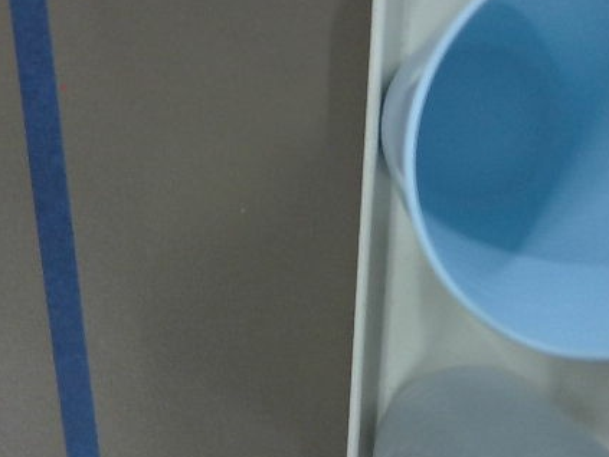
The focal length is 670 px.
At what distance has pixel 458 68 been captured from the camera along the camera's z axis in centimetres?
19.2

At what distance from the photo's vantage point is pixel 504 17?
0.172m

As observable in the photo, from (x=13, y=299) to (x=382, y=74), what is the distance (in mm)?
127

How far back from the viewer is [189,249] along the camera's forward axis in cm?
20.2

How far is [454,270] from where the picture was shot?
0.419ft

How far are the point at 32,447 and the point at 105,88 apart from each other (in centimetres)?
11.3

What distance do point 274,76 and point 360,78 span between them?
25 mm

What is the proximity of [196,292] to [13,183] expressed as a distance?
61mm

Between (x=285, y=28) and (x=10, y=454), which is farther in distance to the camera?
(x=10, y=454)

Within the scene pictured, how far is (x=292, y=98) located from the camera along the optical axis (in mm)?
194

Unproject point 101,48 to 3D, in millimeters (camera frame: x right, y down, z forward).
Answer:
(-57, -51, 188)

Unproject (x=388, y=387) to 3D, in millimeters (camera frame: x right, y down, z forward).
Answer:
(26, 50, 214)

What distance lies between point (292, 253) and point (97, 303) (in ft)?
0.199

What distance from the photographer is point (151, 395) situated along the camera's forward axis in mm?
211

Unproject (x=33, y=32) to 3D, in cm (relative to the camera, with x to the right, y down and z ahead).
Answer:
(-7.5, -5.5, 18.6)

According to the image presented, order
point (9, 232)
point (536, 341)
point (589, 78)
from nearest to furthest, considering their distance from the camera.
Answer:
point (536, 341) < point (589, 78) < point (9, 232)

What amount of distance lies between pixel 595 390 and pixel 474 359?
43 mm

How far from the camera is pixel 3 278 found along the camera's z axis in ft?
0.657

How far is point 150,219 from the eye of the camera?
19.9 centimetres

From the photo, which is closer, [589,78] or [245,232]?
[589,78]

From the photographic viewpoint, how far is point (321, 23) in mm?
190

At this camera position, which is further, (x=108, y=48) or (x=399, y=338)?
(x=399, y=338)

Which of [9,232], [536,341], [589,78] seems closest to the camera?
[536,341]
